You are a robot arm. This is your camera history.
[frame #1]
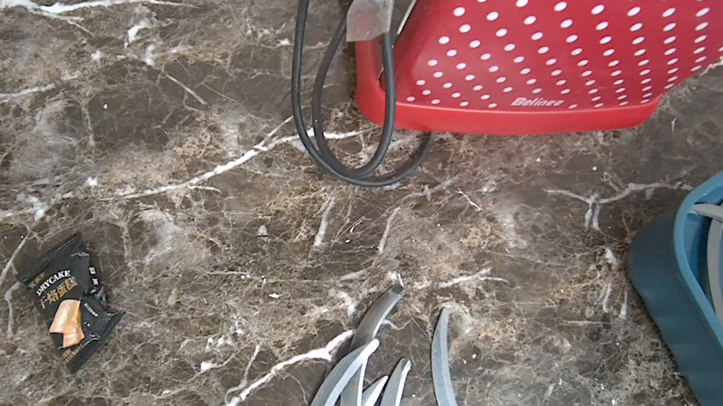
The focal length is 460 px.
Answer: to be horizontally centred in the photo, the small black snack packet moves right.
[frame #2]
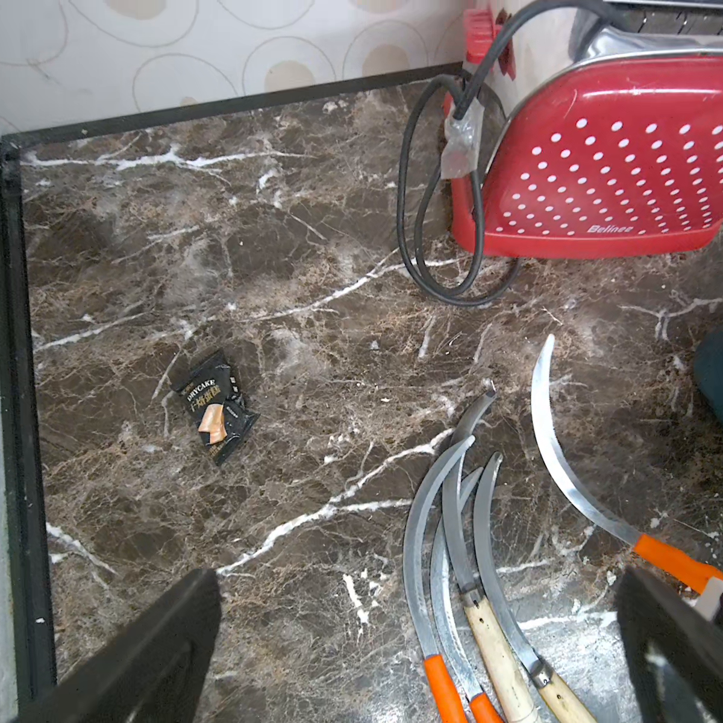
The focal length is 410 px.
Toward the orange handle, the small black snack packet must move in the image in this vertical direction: down.
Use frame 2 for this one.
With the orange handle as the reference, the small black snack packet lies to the left in the picture.
